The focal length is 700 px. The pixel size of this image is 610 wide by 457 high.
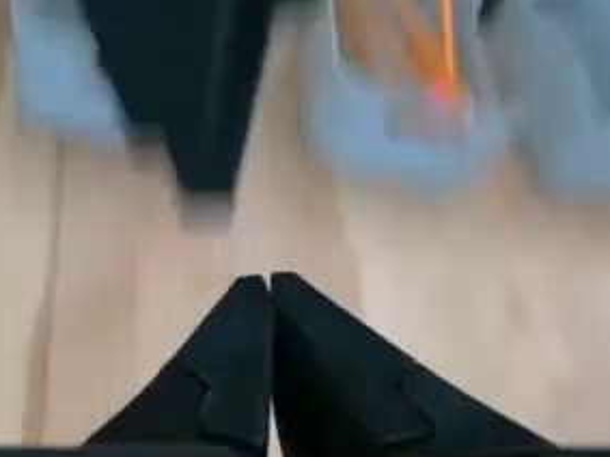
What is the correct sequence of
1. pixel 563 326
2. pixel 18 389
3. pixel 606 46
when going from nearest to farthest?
pixel 18 389 → pixel 563 326 → pixel 606 46

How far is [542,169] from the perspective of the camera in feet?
1.876

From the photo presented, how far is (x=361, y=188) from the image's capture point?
50.4 cm

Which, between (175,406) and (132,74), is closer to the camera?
(175,406)

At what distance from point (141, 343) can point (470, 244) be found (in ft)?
0.815

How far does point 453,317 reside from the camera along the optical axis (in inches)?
18.21

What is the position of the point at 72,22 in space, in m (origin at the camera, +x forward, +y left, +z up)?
(0.496, 0.175, 0.155)

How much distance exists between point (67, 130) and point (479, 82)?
30.7cm

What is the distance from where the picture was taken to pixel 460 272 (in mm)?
488

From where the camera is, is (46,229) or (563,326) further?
(563,326)

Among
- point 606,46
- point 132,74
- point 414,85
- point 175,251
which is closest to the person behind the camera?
point 132,74

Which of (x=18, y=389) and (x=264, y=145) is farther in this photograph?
(x=264, y=145)

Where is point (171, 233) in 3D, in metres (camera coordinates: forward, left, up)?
(0.422, 0.083, -0.003)

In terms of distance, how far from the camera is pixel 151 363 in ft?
1.209

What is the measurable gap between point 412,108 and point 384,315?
0.132 meters

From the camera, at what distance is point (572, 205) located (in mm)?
572

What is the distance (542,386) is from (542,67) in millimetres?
253

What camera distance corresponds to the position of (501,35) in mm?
622

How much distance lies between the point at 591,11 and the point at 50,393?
1.876 feet

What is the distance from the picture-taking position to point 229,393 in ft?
0.223

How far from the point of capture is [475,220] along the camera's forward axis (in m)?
0.524

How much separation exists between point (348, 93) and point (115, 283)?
0.190 meters

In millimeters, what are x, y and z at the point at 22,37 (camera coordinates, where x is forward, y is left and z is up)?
(375, 162, 109)
